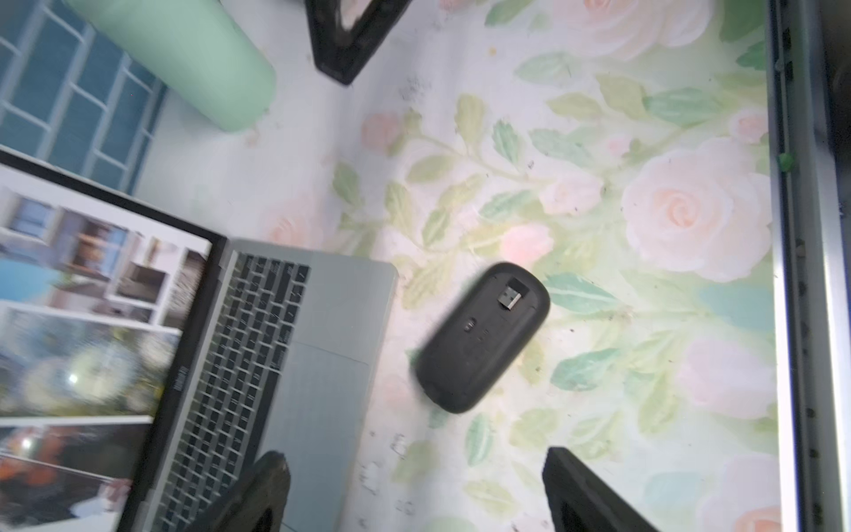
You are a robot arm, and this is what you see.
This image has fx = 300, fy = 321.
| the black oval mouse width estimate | 5.5 cm |
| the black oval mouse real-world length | 11.1 cm |
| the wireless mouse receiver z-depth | 21.2 cm |
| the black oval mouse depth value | 21.3 cm |
